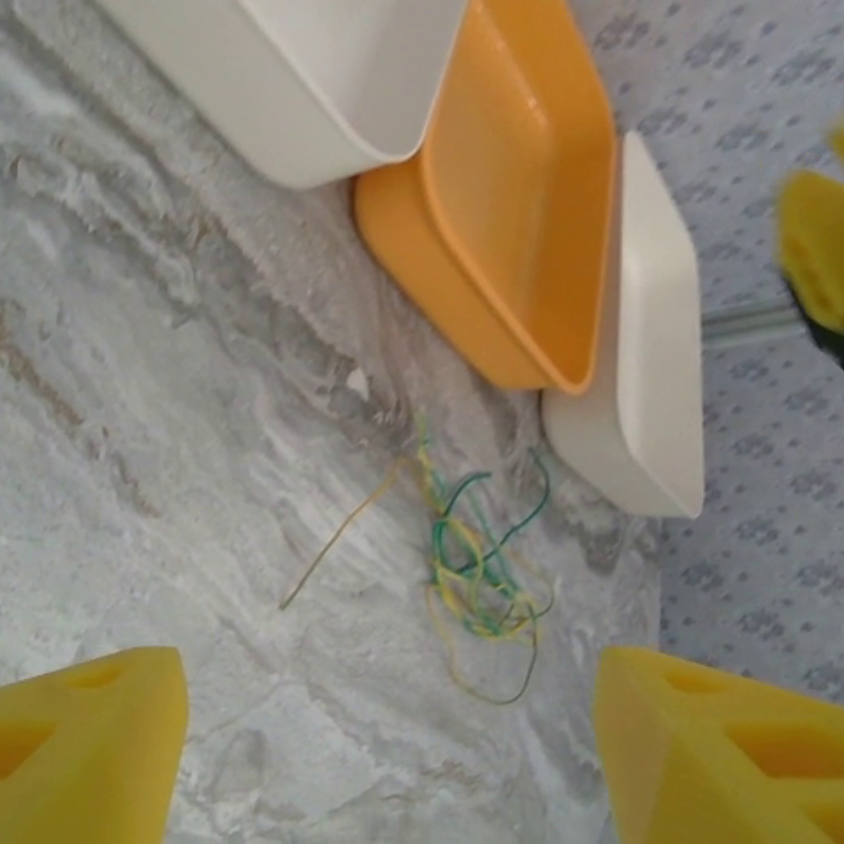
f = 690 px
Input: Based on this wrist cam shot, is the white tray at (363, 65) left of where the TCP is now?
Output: yes
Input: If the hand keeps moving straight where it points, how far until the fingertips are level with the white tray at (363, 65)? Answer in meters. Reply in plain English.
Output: That'd be 0.433 m.
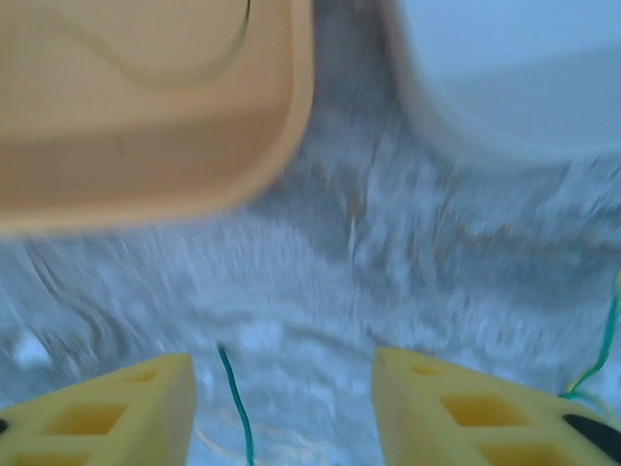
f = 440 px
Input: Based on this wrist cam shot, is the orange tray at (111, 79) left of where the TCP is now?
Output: yes
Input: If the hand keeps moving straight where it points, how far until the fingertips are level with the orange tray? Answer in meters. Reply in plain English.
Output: That'd be 0.190 m.
